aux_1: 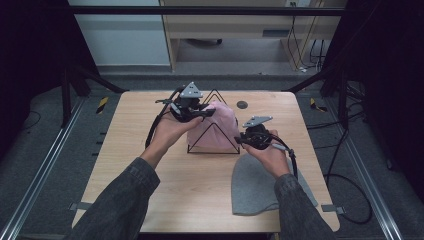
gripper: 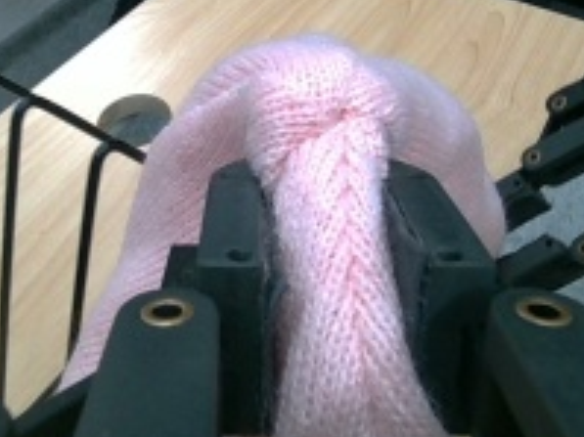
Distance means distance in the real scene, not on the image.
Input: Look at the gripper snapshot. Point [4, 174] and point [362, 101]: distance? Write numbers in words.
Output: thirty-four centimetres
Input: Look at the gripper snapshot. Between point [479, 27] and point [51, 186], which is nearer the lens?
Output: point [51, 186]
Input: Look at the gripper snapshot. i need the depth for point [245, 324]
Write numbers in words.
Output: eight centimetres
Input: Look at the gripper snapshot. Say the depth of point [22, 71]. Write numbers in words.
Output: one hundred thirty-one centimetres
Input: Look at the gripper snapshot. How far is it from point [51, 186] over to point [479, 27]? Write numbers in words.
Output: thirty-two centimetres
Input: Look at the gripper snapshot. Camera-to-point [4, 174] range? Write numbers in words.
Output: thirty-nine centimetres
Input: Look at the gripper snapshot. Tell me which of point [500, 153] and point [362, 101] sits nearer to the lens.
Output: point [362, 101]
